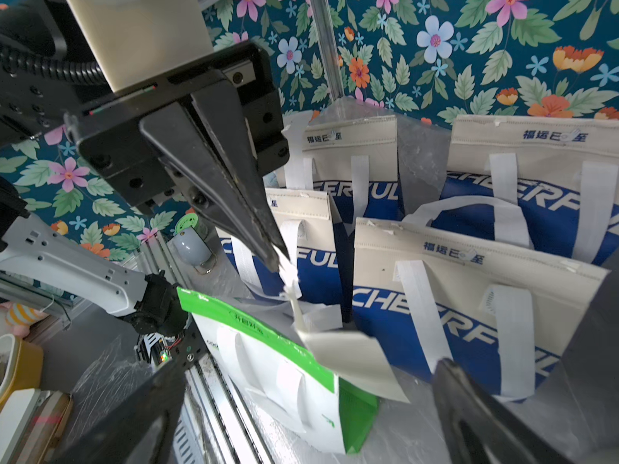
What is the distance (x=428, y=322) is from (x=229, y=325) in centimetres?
20.2

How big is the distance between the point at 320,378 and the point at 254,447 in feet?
0.99

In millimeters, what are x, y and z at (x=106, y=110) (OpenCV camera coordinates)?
(-92, -51, 113)

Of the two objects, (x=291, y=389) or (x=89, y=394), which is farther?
(x=89, y=394)

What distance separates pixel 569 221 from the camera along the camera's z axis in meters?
0.31

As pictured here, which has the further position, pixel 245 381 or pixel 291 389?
pixel 245 381

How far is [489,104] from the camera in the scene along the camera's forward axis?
0.58m

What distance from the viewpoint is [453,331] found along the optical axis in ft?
0.94

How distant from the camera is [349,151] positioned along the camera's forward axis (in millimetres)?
367

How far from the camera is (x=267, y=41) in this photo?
681 millimetres

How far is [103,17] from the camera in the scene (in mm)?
101

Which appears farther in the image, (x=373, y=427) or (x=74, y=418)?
(x=74, y=418)

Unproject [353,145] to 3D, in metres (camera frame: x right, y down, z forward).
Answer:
(0.061, -0.112, 0.360)

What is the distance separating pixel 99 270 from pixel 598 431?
712mm

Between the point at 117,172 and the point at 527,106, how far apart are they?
0.69m

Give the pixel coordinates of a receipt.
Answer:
(351, 362)

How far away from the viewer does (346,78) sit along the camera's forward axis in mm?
842

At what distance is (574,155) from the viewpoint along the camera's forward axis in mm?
268
